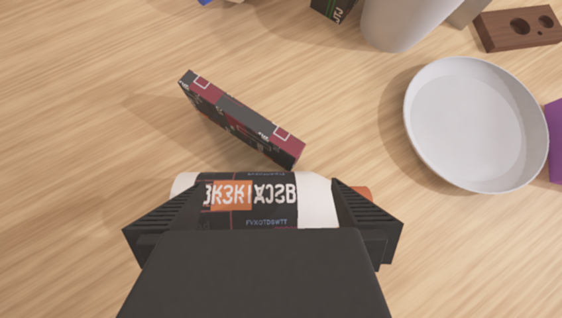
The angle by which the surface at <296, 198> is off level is 6°.
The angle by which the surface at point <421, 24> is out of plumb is 6°.
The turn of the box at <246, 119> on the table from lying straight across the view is 33°.
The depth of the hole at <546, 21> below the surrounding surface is 6mm.
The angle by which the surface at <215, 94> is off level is 0°.
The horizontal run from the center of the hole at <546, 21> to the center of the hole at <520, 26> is 36mm.
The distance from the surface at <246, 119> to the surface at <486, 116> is 259mm.
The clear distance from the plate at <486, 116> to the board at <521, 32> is 32mm.
